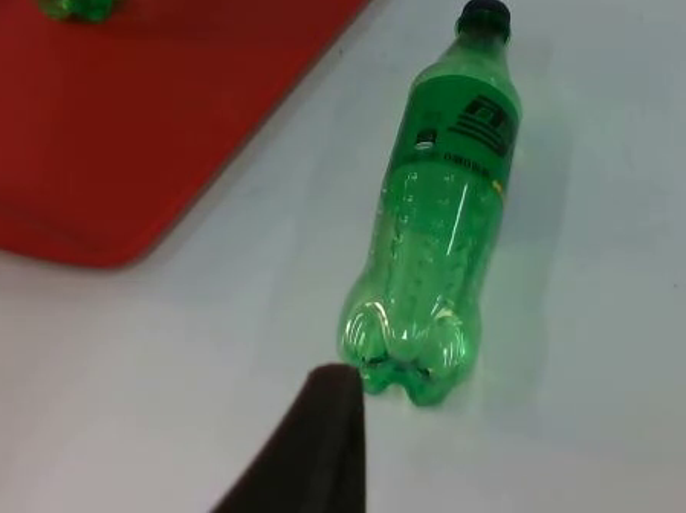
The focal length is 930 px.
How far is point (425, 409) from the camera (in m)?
0.421
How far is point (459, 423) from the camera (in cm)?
41.6
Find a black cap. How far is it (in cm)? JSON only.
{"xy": [486, 16], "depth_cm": 53.0}
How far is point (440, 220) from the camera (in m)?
0.423
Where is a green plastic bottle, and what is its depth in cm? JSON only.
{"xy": [439, 202], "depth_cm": 42.6}
